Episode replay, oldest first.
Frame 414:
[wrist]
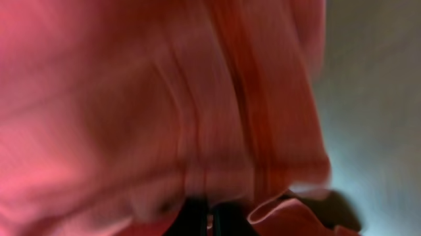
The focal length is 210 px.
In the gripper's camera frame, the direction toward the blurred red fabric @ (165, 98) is up.
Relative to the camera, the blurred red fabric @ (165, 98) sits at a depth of eight centimetres.
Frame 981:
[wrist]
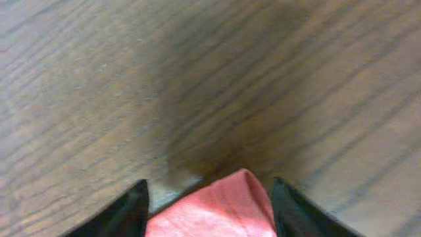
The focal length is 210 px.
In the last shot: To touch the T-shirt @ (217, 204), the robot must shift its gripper zero centimetres right, one centimetre down and one centimetre forward.
